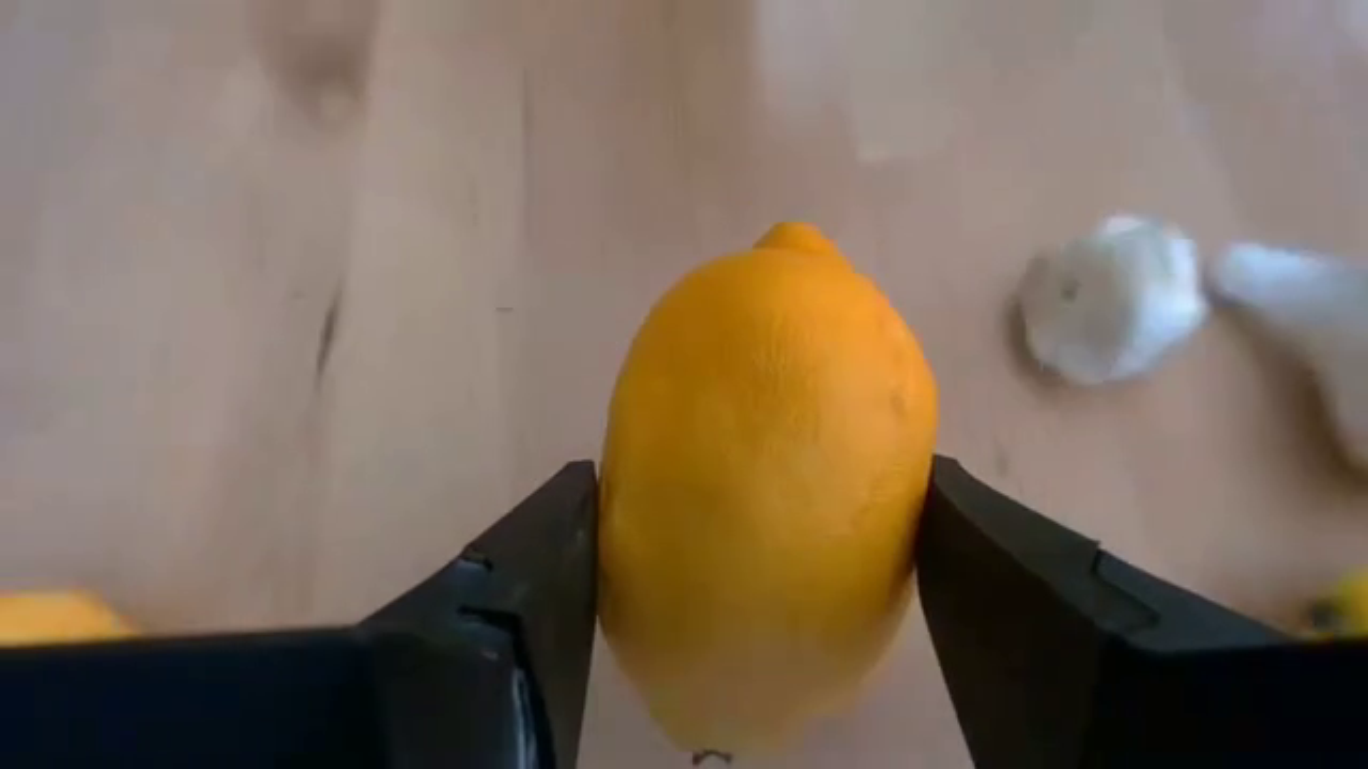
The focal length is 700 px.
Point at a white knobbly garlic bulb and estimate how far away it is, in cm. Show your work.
Pixel: (1108, 295)
Opposite edges: (1079, 239), (1150, 368)
Apparent size = √((1150 − 1079)² + (368 − 239)²) = 147 px
True size ≈ 3.1 cm
Depth = focal length × true size / apparent size = 700 × 3.1 / 147 = 14.8 cm
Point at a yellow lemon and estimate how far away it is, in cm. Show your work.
Pixel: (772, 438)
Opposite edges: (603, 468), (918, 513)
Apparent size = √((918 − 603)² + (513 − 468)²) = 318 px
True size ≈ 4.3 cm
Depth = focal length × true size / apparent size = 700 × 4.3 / 318 = 9.5 cm
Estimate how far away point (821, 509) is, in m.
0.086
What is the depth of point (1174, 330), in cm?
14.1
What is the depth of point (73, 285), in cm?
18.8
